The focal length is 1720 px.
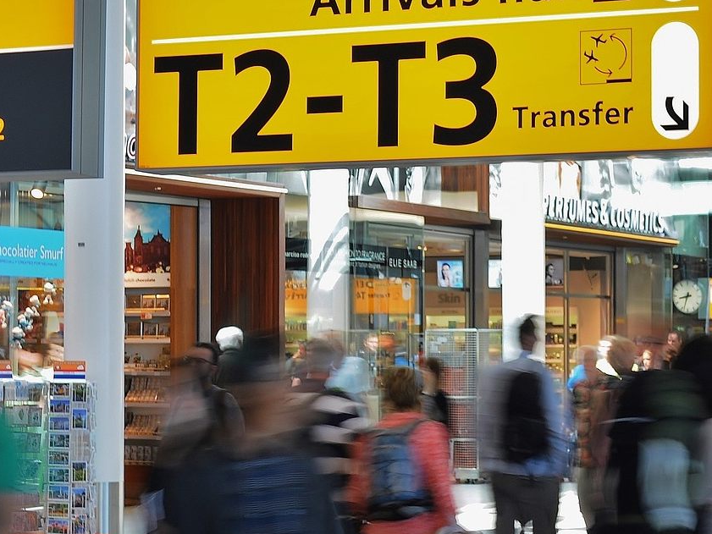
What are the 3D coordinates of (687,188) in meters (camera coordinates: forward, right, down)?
(33.32, 6.37, -1.51)

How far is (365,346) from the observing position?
22646 mm

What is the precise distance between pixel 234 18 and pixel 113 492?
860 cm

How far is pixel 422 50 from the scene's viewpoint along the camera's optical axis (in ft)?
24.0

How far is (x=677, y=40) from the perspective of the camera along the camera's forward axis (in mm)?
7081

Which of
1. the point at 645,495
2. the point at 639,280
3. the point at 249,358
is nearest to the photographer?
the point at 249,358

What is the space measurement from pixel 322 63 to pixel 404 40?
0.37m

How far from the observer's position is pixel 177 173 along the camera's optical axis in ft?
25.8

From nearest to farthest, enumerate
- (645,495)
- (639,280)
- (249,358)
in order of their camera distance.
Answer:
(249,358)
(645,495)
(639,280)

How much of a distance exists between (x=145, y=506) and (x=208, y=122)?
1760 millimetres

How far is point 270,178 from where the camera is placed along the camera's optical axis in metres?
19.9

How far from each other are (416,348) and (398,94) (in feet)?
55.7

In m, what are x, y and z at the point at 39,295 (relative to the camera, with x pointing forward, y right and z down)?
(17.69, -3.27, 0.30)

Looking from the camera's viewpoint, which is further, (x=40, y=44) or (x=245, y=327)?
(x=245, y=327)

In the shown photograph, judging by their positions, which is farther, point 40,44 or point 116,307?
point 116,307

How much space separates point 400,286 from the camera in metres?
23.7

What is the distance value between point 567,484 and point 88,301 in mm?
11424

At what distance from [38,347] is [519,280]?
6403 millimetres

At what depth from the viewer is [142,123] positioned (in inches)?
306

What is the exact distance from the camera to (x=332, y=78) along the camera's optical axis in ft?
24.3

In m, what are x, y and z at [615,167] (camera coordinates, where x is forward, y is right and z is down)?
(30.27, 4.54, -1.73)

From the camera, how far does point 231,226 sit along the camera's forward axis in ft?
65.7

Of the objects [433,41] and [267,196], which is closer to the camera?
[433,41]
